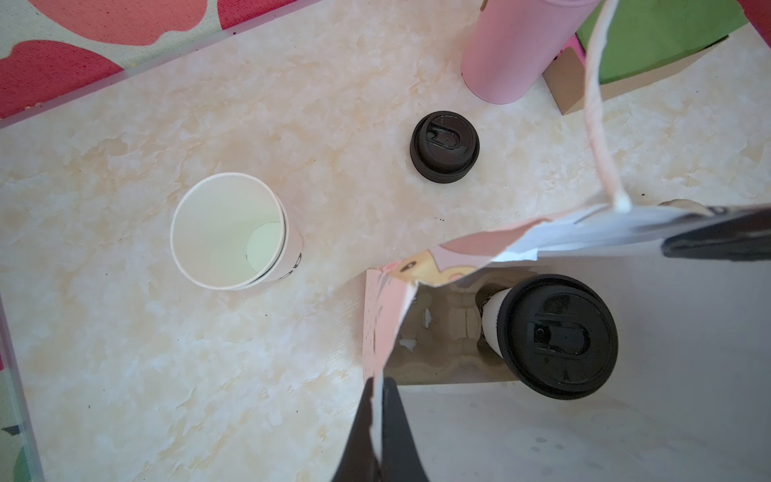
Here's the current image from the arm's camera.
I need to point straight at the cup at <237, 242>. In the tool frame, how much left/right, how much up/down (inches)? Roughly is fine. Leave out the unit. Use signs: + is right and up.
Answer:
-6, -2
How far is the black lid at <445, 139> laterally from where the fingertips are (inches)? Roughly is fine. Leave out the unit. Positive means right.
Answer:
3
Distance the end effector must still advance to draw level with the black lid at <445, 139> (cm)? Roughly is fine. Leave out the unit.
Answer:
30
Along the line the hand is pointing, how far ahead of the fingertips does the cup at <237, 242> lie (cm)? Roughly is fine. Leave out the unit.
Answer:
20
